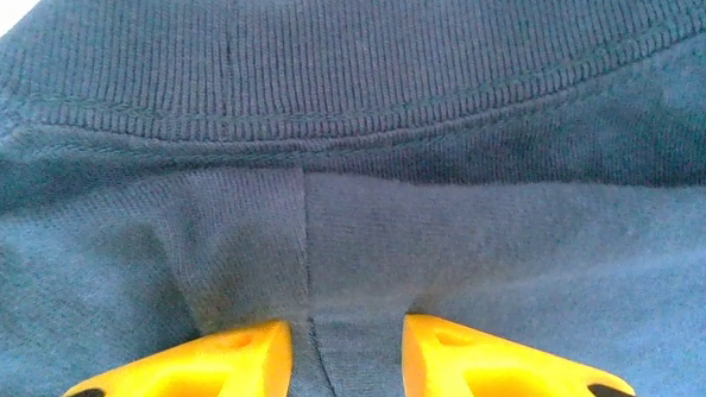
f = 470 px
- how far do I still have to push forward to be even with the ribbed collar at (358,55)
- around 11 mm
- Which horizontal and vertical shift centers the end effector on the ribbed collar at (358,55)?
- right by 2 mm; up by 54 mm
